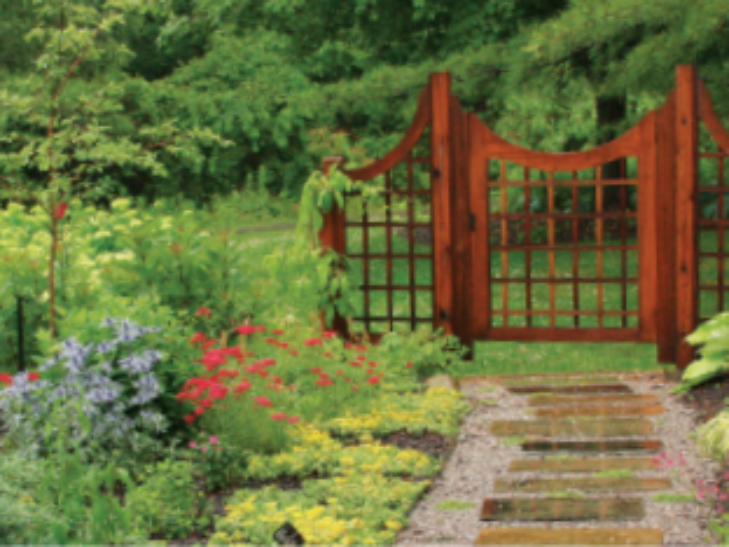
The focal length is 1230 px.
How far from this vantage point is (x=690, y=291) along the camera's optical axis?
699 cm

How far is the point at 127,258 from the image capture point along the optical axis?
18.9 ft

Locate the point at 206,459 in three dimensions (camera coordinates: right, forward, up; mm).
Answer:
(-562, 4410, -663)

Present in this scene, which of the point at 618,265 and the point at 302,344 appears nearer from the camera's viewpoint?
the point at 302,344

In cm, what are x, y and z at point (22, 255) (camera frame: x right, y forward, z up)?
(-147, 532, 8)

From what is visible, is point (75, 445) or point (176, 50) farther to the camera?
point (176, 50)

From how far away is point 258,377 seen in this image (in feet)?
16.5

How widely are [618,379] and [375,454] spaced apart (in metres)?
2.50

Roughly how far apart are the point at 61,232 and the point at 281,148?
8.08m

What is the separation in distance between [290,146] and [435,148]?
24.9 ft

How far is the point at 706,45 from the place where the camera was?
28.1 feet

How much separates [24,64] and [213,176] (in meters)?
2.51

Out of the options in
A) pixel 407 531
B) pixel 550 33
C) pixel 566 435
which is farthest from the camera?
pixel 550 33

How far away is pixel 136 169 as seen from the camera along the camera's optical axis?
14.1 metres

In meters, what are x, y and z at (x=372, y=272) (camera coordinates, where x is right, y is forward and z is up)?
(0.09, 13.03, 0.01)

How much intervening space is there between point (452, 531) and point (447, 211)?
3.34 metres

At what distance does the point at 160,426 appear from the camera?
434 cm

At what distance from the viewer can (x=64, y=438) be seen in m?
4.11

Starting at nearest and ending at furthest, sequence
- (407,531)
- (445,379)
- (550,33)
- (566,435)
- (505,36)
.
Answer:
(407,531) → (566,435) → (445,379) → (550,33) → (505,36)

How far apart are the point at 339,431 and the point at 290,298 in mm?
1608

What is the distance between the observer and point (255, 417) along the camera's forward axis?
187 inches

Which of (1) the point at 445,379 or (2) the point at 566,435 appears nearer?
(2) the point at 566,435

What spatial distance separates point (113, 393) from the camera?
4219 millimetres
